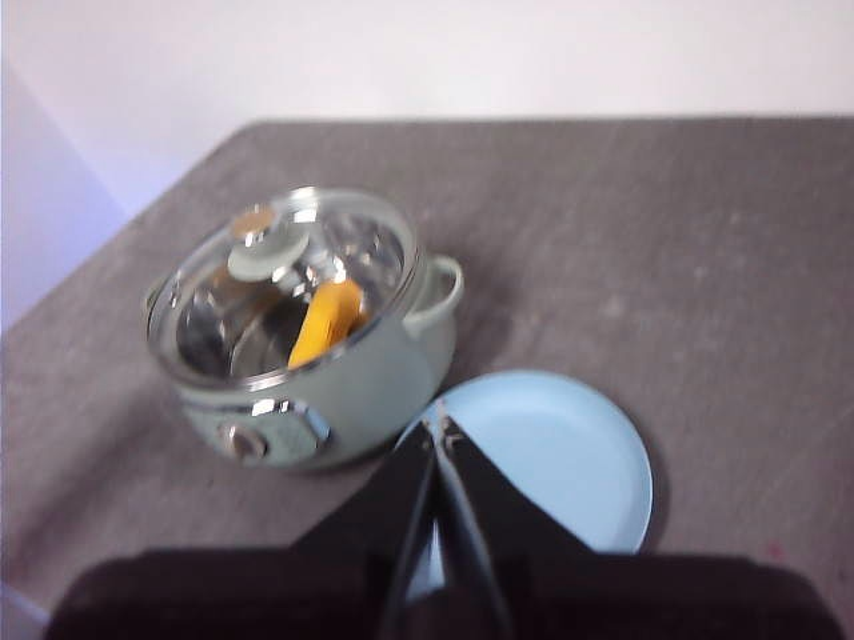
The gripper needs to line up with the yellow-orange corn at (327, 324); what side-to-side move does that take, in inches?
The arm's lateral step to align the jaws with the yellow-orange corn at (327, 324) is 3.8 inches left.
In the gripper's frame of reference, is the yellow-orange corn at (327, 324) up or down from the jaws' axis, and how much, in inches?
The up/down move of the end effector in its own frame that lines it up with the yellow-orange corn at (327, 324) is 4.9 inches down.
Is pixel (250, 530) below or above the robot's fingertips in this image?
Pixel (250, 530) appears below the robot's fingertips in the image.
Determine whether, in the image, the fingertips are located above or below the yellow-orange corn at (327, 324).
The fingertips appear below the yellow-orange corn at (327, 324) in the image.
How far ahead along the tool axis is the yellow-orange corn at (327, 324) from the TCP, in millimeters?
To be level with the yellow-orange corn at (327, 324), the gripper must still advance 376 millimeters.
